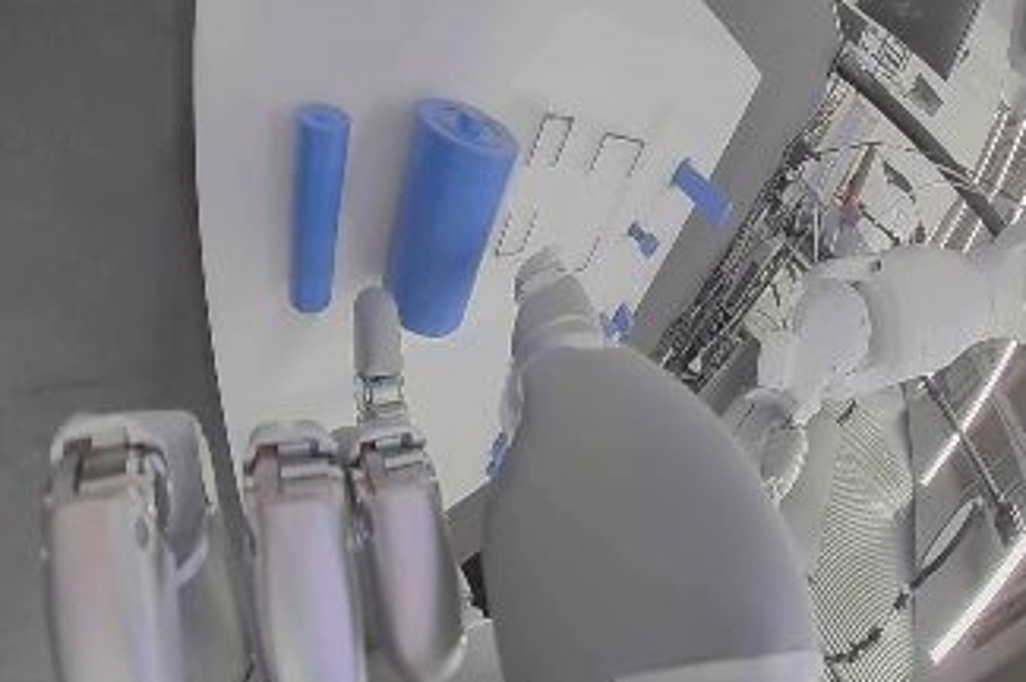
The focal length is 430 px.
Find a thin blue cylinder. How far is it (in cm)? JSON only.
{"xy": [317, 200], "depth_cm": 10.8}
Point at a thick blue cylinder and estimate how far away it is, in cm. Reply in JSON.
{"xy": [453, 216], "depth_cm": 12.2}
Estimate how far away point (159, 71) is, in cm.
6.9
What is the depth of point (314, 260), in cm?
12.0
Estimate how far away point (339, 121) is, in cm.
9.9
